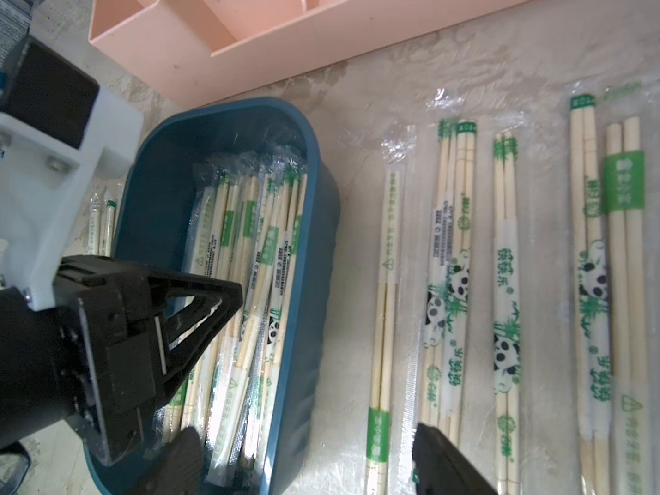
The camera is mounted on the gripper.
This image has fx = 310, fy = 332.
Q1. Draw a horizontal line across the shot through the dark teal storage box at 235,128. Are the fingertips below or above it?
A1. below

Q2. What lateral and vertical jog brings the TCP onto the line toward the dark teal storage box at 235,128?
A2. 0.051 metres left, 0.076 metres up

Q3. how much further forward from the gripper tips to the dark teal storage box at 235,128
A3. roughly 0.170 metres

